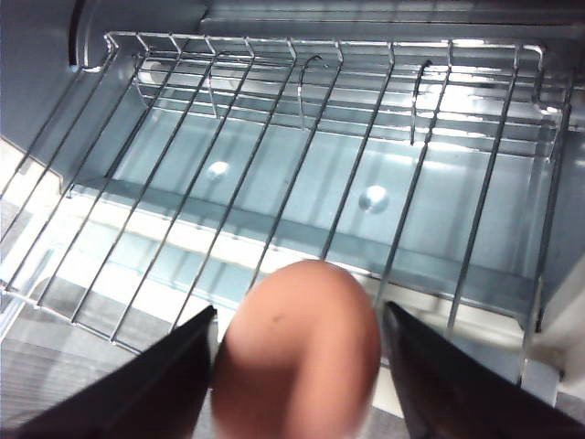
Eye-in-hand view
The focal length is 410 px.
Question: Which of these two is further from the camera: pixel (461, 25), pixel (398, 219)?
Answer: pixel (461, 25)

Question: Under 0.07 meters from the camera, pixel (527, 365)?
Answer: nope

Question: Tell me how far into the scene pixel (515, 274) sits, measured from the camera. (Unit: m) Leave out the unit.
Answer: 0.18

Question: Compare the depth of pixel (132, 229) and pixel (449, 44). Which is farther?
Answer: pixel (132, 229)

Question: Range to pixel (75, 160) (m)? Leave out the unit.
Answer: 0.26

